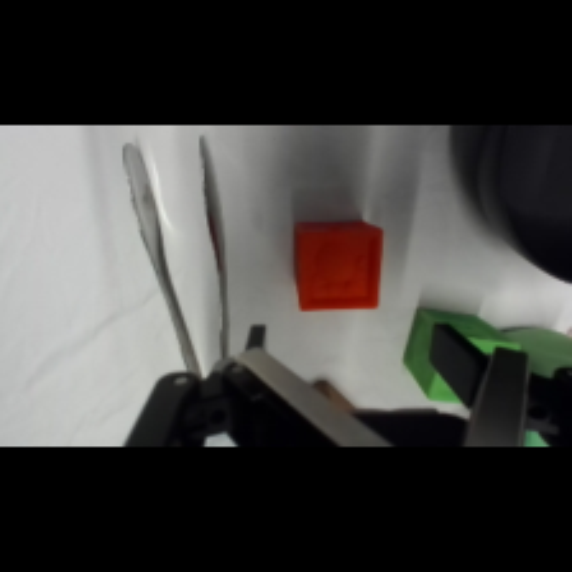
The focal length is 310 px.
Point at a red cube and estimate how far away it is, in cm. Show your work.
Location: (338, 266)
Opposite edges: (294, 265), (379, 265)
Size in pixels = 379 - 294 = 85 px
True size ~ 5.8 cm
Distance = focal length * true size / size in pixels = 310 * 5.8 / 85 = 21.2 cm
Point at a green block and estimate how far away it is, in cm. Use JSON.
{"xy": [422, 353], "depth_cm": 25.6}
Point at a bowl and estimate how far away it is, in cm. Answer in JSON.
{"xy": [517, 185], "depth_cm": 24.2}
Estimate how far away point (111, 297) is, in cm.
26.3
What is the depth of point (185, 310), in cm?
26.8
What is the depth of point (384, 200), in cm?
24.5
